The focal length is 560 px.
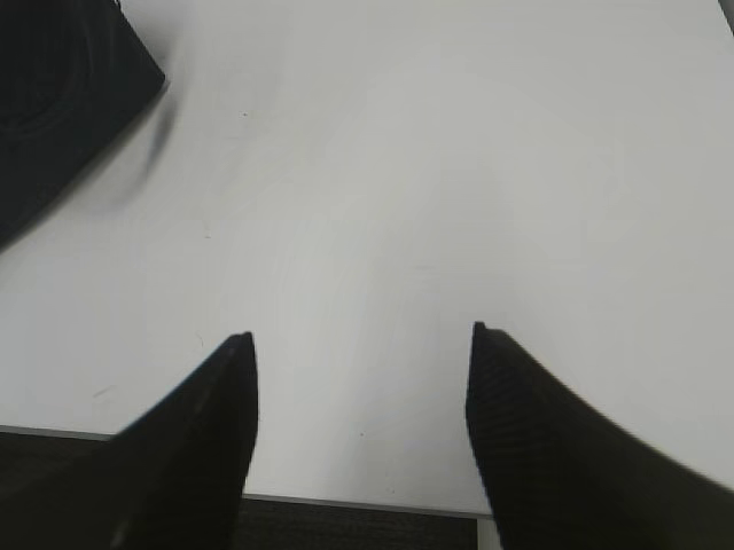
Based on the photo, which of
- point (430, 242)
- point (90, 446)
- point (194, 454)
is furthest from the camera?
point (430, 242)

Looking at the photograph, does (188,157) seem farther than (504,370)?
Yes

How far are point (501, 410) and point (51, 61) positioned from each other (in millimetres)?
369

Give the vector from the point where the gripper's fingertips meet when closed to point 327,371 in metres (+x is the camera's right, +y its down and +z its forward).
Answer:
(-0.024, 0.045, 0.217)

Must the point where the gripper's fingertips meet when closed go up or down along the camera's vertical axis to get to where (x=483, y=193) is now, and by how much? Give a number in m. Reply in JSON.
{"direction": "up", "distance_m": 0.071}

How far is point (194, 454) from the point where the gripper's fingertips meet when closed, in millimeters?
47

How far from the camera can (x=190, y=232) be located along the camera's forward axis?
1.308 feet

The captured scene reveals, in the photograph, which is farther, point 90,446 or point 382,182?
point 382,182

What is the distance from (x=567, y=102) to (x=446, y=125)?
4.11 inches

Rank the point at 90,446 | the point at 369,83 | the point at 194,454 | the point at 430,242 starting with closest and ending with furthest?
the point at 194,454 < the point at 90,446 < the point at 430,242 < the point at 369,83

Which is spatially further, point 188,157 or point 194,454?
point 188,157

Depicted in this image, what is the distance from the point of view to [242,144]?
0.45 m

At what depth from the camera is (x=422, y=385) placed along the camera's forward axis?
1.091ft

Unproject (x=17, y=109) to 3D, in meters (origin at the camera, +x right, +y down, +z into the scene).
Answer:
(-0.217, -0.089, 0.350)

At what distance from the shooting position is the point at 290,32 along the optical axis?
532 mm

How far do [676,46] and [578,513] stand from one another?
550 mm

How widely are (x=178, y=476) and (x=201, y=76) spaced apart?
481 millimetres

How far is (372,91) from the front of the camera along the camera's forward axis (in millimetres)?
483

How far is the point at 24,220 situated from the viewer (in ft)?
1.31

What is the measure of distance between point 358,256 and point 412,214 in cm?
5.3

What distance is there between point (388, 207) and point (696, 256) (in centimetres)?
21.1

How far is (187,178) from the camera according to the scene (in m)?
0.43

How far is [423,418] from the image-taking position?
32.2cm

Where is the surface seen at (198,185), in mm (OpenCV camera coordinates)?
(-128, -52, 425)

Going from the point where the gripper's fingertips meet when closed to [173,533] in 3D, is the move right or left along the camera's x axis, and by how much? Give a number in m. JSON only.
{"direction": "left", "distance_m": 0.023}

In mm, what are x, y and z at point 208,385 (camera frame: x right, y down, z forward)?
(-27, 22, 93)

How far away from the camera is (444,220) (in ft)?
1.32
